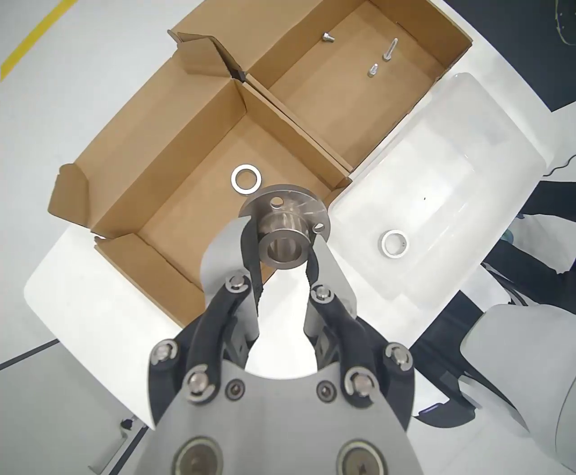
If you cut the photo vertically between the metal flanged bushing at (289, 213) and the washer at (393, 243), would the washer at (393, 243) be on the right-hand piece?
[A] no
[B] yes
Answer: [B] yes
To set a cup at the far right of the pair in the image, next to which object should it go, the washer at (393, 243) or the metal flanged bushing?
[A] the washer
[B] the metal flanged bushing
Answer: [A] the washer
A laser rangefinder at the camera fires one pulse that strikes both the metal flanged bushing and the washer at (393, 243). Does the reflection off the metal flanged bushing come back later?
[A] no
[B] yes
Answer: [A] no
